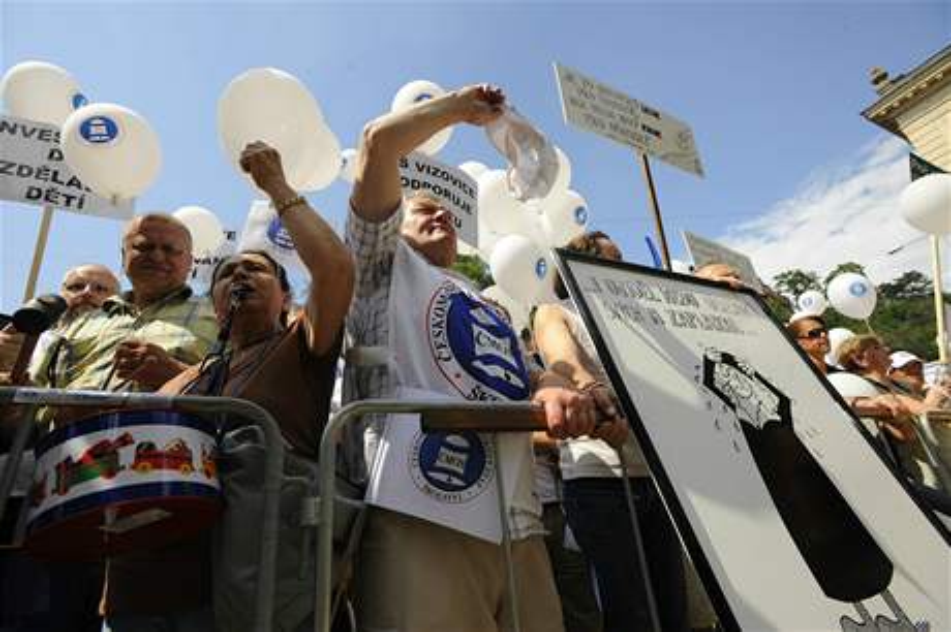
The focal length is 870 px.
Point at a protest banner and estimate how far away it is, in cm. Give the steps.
Position in the image: (629, 131)
Opposite edges: (555, 65), (701, 176)
Span in the image = sqrt((701 - 555)**2 + (176 - 65)**2) = 183 px
Real span ~ 62.9 cm
Distance from the camera = focal length * real span / span in the image = 870 * 62.9 / 183 = 299.0 cm
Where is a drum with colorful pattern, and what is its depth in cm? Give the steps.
Position in the image: (123, 484)
Opposite edges: (27, 517), (216, 453)
Span in the image = sqrt((216 - 27)**2 + (517 - 453)**2) = 200 px
Real span ~ 31.6 cm
Distance from the camera = focal length * real span / span in the image = 870 * 31.6 / 200 = 137.5 cm
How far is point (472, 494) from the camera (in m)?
1.566
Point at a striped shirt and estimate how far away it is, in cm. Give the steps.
Position in the image: (125, 325)
Opposite edges: (32, 370), (213, 312)
Span in the image = sqrt((213 - 32)**2 + (370 - 312)**2) = 190 px
Real span ~ 47.9 cm
Distance from the camera = focal length * real span / span in the image = 870 * 47.9 / 190 = 219.3 cm
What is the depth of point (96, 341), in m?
2.174
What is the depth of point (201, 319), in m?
2.232
